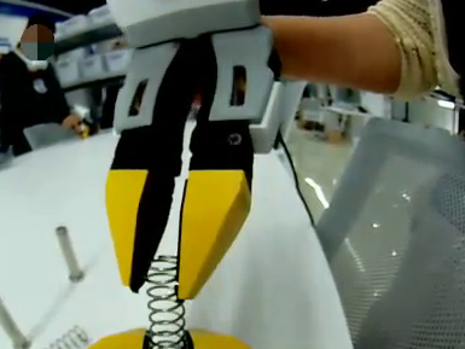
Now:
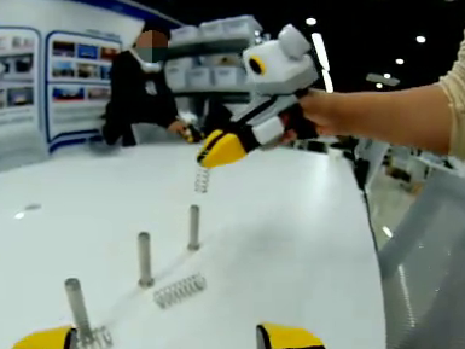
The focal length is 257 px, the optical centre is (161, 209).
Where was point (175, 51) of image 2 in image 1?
[65, 44]
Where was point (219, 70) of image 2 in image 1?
[111, 55]
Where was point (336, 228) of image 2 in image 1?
[256, 205]
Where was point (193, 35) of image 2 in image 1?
[83, 24]
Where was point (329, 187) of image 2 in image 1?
hidden
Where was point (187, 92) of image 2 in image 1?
[80, 84]
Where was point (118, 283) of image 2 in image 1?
out of view
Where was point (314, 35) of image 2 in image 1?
hidden
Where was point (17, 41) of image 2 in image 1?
out of view
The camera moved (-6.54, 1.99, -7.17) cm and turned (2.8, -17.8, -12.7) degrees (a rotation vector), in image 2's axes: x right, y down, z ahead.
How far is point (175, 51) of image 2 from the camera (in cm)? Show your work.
Same point in image 1: (65, 44)
Lens distortion: too large to triangulate
Depth ≈ 266.8 cm
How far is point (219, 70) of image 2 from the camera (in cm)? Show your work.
Same point in image 1: (111, 55)
Lens distortion: too large to triangulate
Depth ≈ 235.0 cm
